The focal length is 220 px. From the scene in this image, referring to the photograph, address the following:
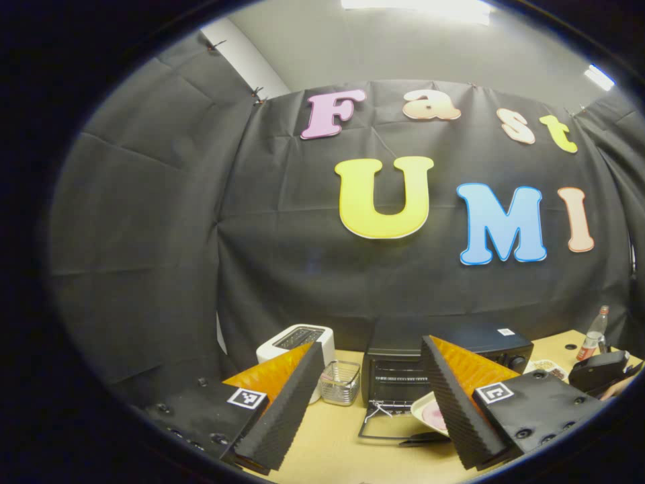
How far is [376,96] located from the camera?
2.710 feet

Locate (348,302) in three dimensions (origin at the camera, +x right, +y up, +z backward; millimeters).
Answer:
(82, -230, -693)

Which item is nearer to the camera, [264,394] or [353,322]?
[264,394]

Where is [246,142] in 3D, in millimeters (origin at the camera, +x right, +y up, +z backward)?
(-426, 583, -970)

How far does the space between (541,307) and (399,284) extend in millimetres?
591

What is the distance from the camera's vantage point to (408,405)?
1.013 ft

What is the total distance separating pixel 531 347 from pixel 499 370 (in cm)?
37.8

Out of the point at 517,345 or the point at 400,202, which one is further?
the point at 400,202

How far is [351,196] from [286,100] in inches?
36.00

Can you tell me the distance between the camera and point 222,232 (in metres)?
0.847

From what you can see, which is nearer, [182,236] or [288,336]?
[288,336]

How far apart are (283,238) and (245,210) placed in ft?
0.770

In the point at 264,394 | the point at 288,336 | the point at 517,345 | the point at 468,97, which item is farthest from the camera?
the point at 468,97

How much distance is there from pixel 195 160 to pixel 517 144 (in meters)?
1.377

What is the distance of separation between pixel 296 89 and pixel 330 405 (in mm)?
2976

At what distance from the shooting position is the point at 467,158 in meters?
0.623

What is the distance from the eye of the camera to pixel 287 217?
0.792 metres

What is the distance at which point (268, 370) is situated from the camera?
0.100m

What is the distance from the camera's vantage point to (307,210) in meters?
0.773

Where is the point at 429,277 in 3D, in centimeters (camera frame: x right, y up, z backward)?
(33.9, -13.2, -61.7)

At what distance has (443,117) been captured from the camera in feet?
2.236

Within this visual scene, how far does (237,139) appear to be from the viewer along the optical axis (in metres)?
0.952

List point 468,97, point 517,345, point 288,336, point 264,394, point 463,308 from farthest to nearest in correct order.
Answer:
point 468,97
point 463,308
point 288,336
point 517,345
point 264,394
